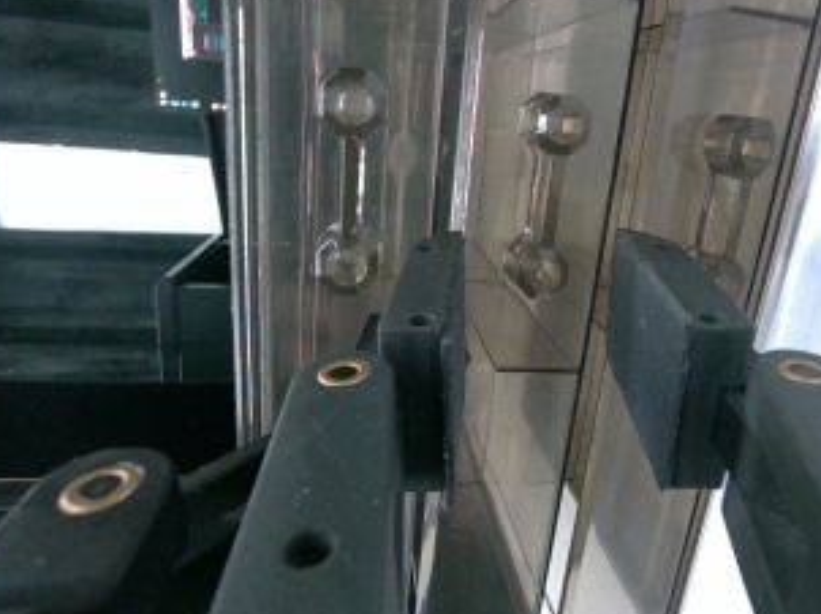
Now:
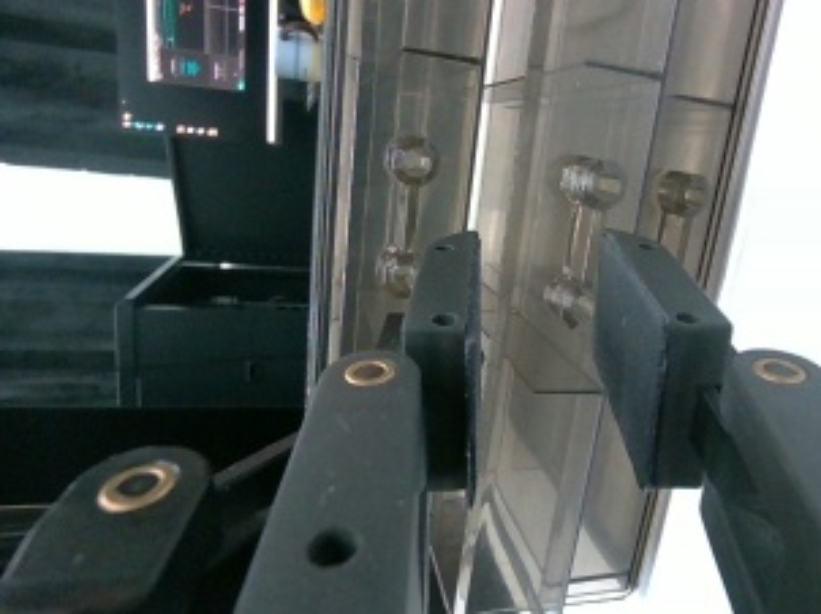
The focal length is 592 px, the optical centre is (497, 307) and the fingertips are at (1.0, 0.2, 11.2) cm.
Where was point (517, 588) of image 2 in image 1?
out of view
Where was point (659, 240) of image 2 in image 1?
[700, 217]
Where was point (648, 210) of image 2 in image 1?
[690, 170]
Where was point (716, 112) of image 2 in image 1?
[788, 32]
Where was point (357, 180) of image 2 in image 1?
[279, 133]
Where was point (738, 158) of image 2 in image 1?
[814, 95]
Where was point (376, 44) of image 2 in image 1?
out of view
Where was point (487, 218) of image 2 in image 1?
[461, 180]
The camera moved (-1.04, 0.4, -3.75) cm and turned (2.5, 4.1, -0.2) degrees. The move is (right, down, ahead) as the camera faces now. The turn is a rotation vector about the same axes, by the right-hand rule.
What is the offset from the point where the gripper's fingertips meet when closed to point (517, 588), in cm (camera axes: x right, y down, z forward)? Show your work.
In image 1: out of view, so can't triangulate
Depth ≈ 15.6 cm
Right of the camera = (x − centre x) × depth ÷ focal length = (517 − 497) × 15.6 ÷ 592 = 0.5 cm
Down from the camera = (y − centre y) × depth ÷ focal length = (588 − 307) × 15.6 ÷ 592 = 7.4 cm
Offset = (right, down, depth) − fingertips = (0.5, 7.4, 15.6) − (1.0, 0.2, 11.2) = (-0.5, 7.2, 4.4) cm
Is that point where the fingertips would close? no
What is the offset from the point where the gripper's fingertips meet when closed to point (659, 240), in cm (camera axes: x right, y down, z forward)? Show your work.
In image 1: (700, 217)
Lens distortion: small
Corrected for the turn = (700, 217) rotated by (-2.5, -4.1, 0.2) degrees = (653, 246)
Disparity in x = 653 − 659 = -6 px, too small to triangulate
Depth ≈ 15.2 cm
Right of the camera = (x − centre x) × depth ÷ focal length = (659 − 497) × 15.2 ÷ 592 = 4.2 cm
Down from the camera = (y − centre y) × depth ÷ focal length = (240 − 307) × 15.2 ÷ 592 = -1.7 cm
Offset = (right, down, depth) − fingertips = (4.2, -1.7, 15.2) − (1.0, 0.2, 11.2) = (3.2, -1.9, 4.0) cm
Is that point where the fingertips would close? no
